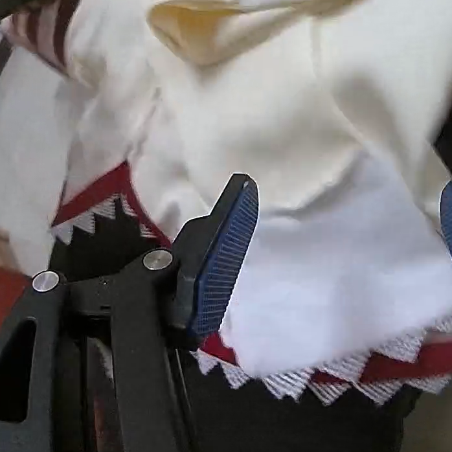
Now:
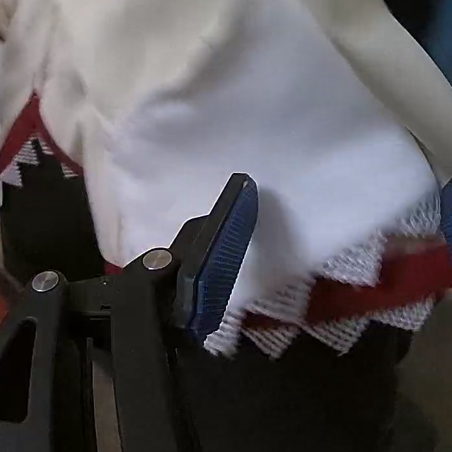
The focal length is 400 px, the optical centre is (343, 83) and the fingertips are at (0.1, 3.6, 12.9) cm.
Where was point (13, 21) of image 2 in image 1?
[106, 87]
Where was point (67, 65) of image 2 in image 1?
[168, 151]
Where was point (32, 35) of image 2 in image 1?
[127, 109]
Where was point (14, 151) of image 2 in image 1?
[92, 203]
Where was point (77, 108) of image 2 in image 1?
[174, 189]
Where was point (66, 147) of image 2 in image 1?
[154, 217]
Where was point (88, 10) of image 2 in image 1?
[198, 114]
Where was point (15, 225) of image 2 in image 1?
[75, 261]
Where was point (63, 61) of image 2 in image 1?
[162, 145]
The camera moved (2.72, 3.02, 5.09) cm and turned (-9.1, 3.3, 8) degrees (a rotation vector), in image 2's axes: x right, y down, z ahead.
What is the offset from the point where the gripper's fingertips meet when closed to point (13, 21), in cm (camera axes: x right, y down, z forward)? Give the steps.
Same point in image 1: (106, 87)
Lens distortion: too large to triangulate
Estimated depth ≈ 20.1 cm
Right of the camera ≈ -22.5 cm
Down from the camera ≈ -4.3 cm
Offset = (right, down, depth) - fingertips = (-22.5, -4.3, 20.1) - (0.1, 3.6, 12.9) = (-22.6, -7.9, 7.2) cm
Between the fingers? no
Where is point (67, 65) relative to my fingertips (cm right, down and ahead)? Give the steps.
Same point in image 1: (168, 151)
Lens distortion: too large to triangulate
Estimated depth ≈ 16.9 cm
Right of the camera ≈ -14.1 cm
Down from the camera ≈ -0.9 cm
Offset = (right, down, depth) - fingertips = (-14.1, -0.9, 16.9) - (0.1, 3.6, 12.9) = (-14.2, -4.5, 4.0) cm
Between the fingers? no
